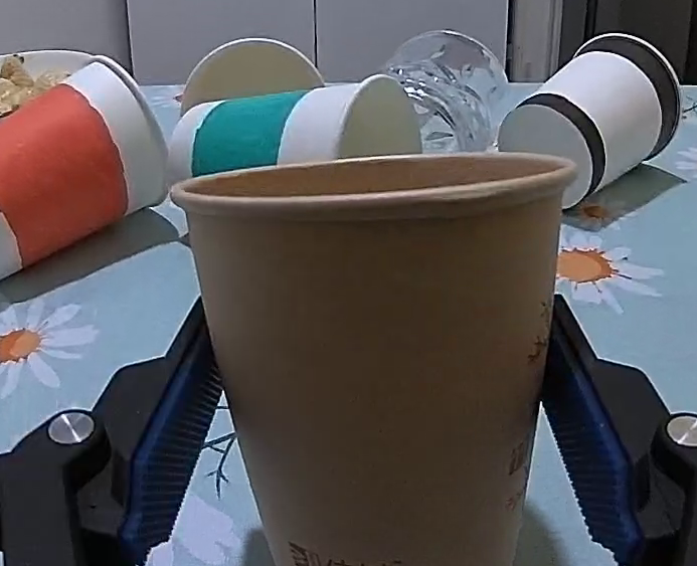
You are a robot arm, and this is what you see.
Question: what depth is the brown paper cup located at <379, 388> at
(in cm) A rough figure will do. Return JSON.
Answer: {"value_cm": 9}

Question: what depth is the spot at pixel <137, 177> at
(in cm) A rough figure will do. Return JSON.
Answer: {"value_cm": 25}

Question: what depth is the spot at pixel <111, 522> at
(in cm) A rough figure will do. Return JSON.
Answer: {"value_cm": 7}

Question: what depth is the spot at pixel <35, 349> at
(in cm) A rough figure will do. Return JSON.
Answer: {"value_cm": 20}

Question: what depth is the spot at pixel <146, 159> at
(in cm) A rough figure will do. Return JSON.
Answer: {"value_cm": 25}

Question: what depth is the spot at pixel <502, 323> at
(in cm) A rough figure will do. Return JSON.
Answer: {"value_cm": 9}

